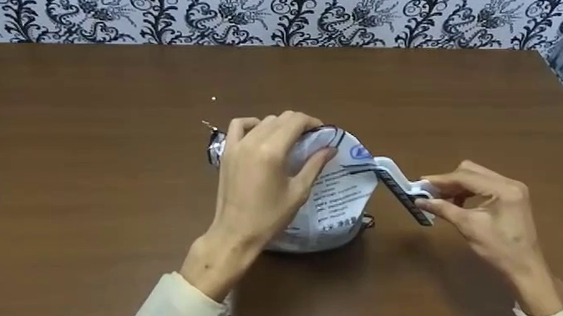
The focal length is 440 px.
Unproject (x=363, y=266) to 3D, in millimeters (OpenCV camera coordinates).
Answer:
(102, 135, 547)

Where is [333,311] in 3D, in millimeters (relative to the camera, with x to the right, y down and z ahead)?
(60, 177, 509)

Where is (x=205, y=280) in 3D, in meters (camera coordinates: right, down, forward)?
(-0.062, 0.100, 0.360)

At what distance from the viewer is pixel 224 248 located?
1.201ft

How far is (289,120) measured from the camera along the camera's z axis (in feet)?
1.28

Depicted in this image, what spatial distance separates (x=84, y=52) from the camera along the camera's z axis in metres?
0.81

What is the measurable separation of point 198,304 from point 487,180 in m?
0.30

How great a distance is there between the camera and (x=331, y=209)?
0.46 metres

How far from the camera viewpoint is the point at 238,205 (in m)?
0.37

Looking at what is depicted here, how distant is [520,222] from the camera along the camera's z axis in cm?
41.6

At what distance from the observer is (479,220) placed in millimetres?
436

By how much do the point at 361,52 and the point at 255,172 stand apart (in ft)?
1.79

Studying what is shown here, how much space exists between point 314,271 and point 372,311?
81mm

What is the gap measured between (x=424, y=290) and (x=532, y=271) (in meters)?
0.15

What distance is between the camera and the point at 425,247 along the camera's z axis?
22.26 inches

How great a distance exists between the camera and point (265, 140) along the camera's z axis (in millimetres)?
378
